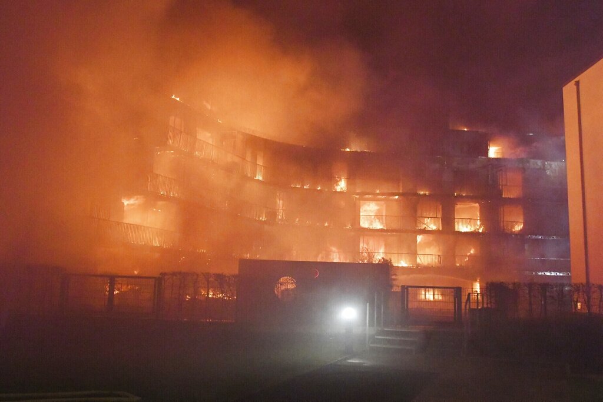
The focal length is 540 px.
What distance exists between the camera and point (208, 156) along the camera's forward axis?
26.5m

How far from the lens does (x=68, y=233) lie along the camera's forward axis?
61.0 feet

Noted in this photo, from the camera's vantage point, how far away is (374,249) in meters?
33.5

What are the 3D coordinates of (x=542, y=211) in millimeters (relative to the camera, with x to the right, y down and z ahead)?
(15023, 662, 33938)

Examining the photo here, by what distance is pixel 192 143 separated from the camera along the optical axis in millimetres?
25141

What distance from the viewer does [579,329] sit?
11914mm

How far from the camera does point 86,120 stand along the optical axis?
19.1 meters

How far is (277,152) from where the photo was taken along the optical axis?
3222cm

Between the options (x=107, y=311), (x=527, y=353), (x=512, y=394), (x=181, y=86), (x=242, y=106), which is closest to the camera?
(x=512, y=394)

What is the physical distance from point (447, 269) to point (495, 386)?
24.7 m

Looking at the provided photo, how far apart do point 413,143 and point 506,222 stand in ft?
25.8

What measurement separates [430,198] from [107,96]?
2136cm

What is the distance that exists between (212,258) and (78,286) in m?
11.2

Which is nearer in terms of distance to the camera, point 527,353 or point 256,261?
point 527,353

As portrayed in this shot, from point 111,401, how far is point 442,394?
4.40m

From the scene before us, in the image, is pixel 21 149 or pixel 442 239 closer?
pixel 21 149

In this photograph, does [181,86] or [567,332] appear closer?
[567,332]

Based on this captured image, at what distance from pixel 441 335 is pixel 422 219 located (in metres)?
21.9

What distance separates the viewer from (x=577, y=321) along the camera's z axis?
12516mm

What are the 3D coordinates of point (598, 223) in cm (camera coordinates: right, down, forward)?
(1038, 78, 1898)

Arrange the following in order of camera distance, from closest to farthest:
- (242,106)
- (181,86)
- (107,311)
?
1. (107,311)
2. (181,86)
3. (242,106)

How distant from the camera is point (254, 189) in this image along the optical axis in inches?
1190

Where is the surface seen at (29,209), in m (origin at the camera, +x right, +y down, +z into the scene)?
(-8.63, 0.26, 17.22)
